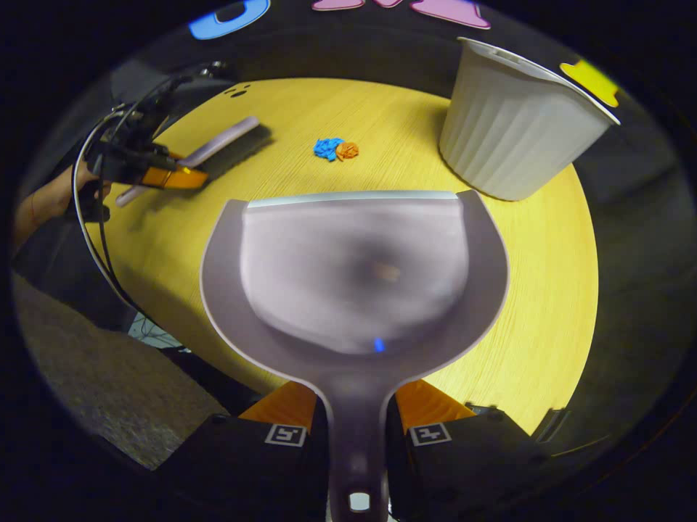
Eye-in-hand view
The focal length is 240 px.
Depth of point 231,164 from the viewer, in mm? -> 312 mm.
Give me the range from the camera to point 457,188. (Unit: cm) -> 29.2 cm.
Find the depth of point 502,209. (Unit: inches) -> 10.8 in.
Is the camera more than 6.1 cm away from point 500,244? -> Yes.
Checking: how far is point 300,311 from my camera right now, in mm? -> 159 mm.
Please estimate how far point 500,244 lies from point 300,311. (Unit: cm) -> 14.6 cm.
